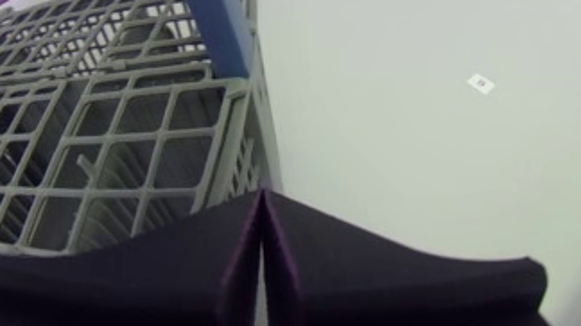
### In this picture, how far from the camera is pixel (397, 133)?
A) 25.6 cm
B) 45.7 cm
A

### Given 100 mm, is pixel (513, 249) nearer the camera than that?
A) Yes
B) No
B

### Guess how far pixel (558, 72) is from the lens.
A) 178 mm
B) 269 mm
B

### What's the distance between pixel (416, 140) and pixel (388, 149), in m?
0.020 m

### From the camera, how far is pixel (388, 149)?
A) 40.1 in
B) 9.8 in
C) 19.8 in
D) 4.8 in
B

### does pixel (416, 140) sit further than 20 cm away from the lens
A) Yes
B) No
A

